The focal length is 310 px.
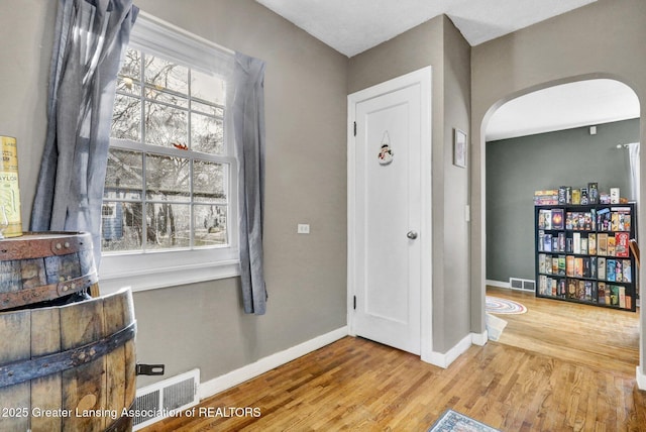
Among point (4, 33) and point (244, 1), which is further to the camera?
point (244, 1)

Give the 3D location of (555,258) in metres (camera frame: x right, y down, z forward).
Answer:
(3.28, 0.61, 4.37)

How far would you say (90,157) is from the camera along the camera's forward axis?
137 cm

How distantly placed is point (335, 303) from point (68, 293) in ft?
7.08

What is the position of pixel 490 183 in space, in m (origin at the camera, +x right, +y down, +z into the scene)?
(2.81, -0.55, 5.21)

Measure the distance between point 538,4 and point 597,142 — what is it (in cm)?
317

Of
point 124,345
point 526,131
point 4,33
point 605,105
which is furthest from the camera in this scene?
point 526,131

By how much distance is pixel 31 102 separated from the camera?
129cm

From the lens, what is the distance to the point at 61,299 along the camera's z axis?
2.67 feet

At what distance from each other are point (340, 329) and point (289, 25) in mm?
2490

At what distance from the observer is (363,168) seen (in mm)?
2736

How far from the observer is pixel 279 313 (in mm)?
2219

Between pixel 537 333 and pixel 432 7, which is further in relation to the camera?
pixel 537 333

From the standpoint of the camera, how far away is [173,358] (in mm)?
1673

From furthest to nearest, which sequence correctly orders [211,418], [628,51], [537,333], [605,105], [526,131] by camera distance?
[526,131]
[605,105]
[537,333]
[628,51]
[211,418]

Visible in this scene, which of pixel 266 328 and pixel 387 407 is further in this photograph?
pixel 266 328

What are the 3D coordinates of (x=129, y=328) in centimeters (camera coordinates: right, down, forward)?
(-50, 29, 80)

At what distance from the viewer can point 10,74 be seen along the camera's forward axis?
1.24 meters

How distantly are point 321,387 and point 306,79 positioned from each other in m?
2.21

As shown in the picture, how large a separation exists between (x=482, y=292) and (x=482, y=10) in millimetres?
2183

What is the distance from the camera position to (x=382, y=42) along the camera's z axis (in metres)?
2.59

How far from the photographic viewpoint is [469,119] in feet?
8.80

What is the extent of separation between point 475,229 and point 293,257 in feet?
5.24
